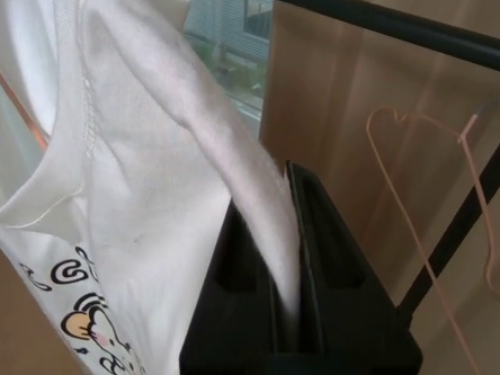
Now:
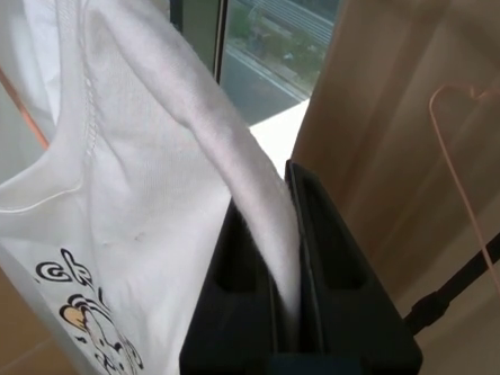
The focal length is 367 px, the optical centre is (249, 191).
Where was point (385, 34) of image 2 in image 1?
[317, 67]
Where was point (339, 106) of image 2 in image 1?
[287, 136]
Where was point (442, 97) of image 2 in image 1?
[375, 120]
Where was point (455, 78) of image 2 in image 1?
[383, 102]
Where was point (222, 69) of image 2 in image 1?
hidden
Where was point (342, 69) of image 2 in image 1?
[284, 102]
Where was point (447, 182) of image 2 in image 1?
[395, 198]
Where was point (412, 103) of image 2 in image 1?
[350, 128]
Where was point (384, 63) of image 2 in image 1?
[321, 94]
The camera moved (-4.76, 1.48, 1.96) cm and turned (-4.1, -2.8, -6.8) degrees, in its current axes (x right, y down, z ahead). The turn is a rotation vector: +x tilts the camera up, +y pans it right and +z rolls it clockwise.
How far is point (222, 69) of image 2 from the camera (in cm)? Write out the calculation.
Match in image 1: hidden, so can't triangulate
Estimated depth ≈ 128.4 cm
